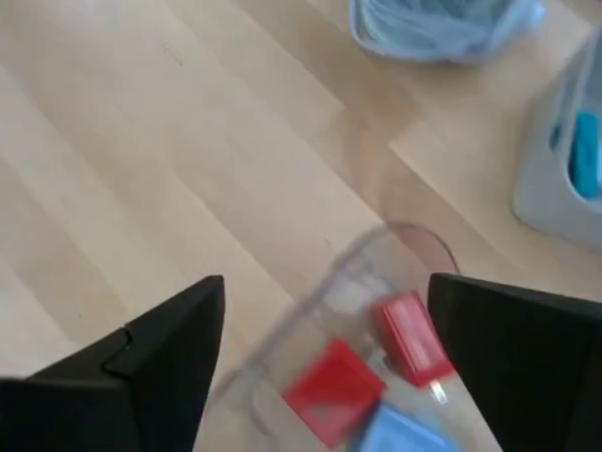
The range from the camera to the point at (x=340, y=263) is 31 cm.
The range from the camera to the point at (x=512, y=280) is 31 cm.
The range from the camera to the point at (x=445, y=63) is 35 cm.
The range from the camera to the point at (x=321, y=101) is 34 cm.
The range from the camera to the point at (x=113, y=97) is 34 cm.
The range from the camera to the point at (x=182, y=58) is 35 cm.
